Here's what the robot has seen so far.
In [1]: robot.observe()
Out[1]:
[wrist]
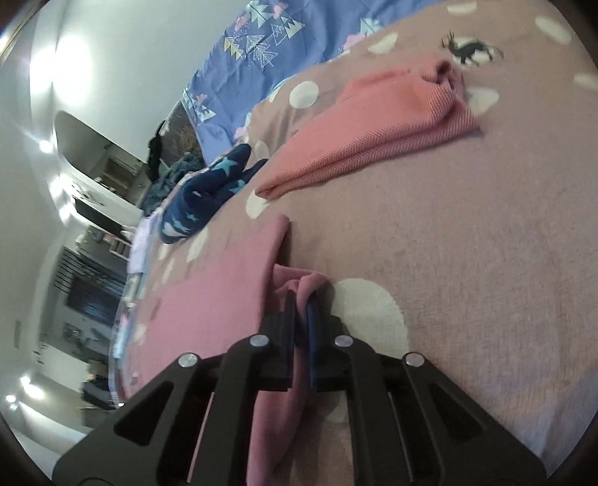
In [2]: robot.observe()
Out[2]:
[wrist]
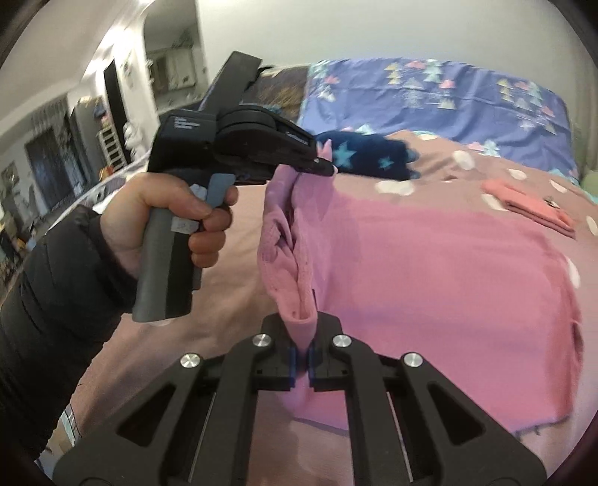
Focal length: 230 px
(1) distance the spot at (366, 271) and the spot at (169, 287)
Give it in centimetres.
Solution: It comes to 18.0 centimetres.
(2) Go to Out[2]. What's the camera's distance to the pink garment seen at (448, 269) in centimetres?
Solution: About 20.4 centimetres from the camera.
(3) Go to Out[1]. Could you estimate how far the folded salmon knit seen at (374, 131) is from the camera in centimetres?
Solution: 12.8 centimetres.
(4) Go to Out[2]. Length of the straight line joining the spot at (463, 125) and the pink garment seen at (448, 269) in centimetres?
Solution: They're about 91.6 centimetres apart.
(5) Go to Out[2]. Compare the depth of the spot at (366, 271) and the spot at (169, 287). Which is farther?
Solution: Looks like the spot at (366, 271).
